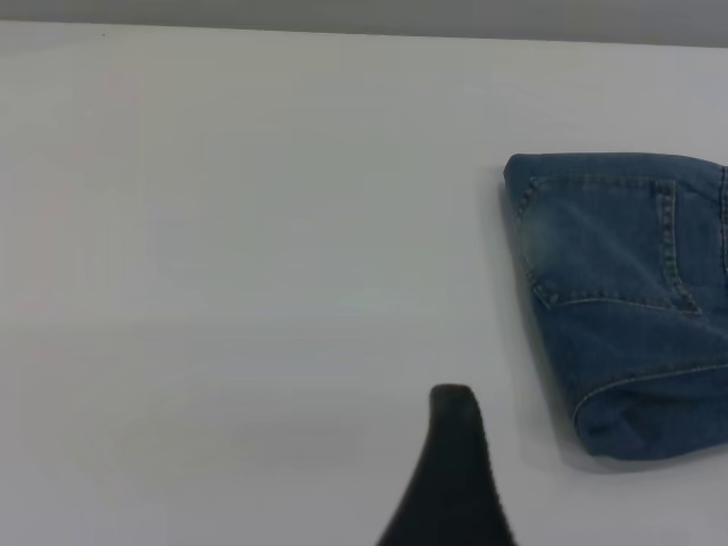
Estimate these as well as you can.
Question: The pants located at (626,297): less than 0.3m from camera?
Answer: Nope

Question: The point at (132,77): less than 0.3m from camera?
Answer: Nope

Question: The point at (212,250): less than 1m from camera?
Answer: Yep

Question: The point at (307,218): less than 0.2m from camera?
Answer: Nope

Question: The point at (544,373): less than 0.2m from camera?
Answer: Nope

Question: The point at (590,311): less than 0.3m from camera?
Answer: Nope

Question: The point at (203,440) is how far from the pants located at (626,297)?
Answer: 0.310m

